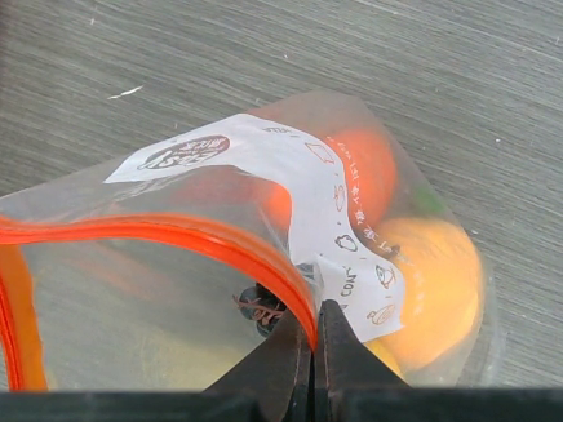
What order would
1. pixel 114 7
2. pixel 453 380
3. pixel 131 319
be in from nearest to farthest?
1. pixel 453 380
2. pixel 131 319
3. pixel 114 7

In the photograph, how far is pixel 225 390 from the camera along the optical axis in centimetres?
8.0

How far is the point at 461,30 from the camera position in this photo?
0.346 m

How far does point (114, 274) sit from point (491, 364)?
262 mm

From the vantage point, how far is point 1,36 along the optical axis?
0.377 metres

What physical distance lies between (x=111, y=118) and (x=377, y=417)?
361mm

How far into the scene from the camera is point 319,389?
8.3 cm

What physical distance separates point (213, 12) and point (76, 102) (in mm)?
113

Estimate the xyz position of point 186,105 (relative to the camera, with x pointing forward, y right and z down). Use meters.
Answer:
(0.360, -0.064, -0.072)

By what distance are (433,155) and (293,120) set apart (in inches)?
3.80

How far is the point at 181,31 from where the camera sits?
1.198ft

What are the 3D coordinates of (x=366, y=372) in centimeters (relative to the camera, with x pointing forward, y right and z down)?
(8.7, 1.5, 2.9)

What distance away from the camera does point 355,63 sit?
0.351 metres

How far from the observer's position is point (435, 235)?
321 millimetres

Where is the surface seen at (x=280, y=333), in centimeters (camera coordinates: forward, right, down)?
(11.2, 0.0, 2.8)

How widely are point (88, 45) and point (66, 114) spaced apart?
50mm

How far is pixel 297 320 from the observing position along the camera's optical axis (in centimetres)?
12.0

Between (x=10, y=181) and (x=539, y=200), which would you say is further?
(x=10, y=181)

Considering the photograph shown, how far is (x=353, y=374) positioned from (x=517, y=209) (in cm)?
28.7

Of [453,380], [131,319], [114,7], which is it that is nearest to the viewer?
[453,380]

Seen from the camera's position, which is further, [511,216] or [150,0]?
[150,0]

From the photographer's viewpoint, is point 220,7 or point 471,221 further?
point 220,7

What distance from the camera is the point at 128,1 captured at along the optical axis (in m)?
0.371
